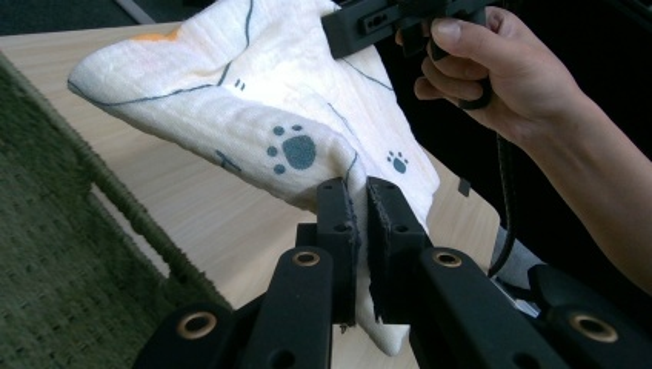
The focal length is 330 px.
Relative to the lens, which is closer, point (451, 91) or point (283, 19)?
point (283, 19)

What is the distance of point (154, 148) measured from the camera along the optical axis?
354mm

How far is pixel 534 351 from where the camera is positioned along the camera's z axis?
0.045 m

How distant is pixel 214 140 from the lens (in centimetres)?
9.4

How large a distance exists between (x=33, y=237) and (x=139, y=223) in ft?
0.451

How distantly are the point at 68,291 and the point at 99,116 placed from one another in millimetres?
194

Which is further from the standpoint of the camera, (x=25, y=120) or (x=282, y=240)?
(x=282, y=240)

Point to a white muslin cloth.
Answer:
[254,116]

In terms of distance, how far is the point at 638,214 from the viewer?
0.797 feet

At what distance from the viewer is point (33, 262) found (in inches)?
9.37

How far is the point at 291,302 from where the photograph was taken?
0.058 m

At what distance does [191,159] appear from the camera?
366 mm

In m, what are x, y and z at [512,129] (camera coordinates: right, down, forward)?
(0.138, -0.041, 0.246)

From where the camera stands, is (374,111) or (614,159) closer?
(374,111)

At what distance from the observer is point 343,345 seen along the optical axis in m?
0.312

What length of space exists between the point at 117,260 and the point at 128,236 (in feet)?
0.125

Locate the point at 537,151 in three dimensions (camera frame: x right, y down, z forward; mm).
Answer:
(161, -25, 252)
